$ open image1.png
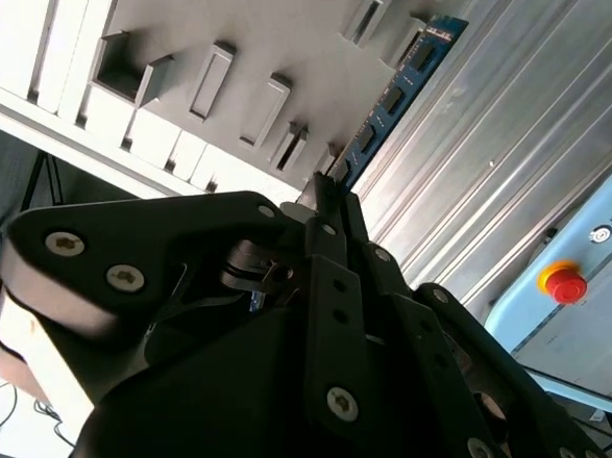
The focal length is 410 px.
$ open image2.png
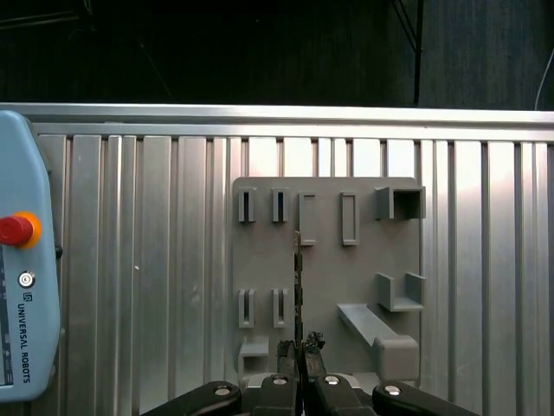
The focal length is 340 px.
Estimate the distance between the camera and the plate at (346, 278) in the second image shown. approximately 37.8 centimetres
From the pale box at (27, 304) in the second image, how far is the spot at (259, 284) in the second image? approximately 23.2 centimetres
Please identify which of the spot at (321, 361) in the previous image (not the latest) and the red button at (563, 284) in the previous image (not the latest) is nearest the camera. the spot at (321, 361) in the previous image (not the latest)
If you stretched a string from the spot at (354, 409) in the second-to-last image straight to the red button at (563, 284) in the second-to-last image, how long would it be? approximately 34.2 centimetres
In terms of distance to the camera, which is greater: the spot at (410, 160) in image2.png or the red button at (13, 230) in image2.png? the spot at (410, 160) in image2.png
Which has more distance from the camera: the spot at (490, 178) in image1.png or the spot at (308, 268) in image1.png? the spot at (490, 178) in image1.png
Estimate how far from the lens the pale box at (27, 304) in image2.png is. approximately 33.6 centimetres
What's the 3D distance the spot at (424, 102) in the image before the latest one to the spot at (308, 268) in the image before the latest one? approximately 26.5 centimetres
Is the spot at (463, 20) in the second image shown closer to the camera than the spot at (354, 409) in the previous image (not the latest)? no
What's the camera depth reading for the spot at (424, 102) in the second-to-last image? approximately 32.4 centimetres
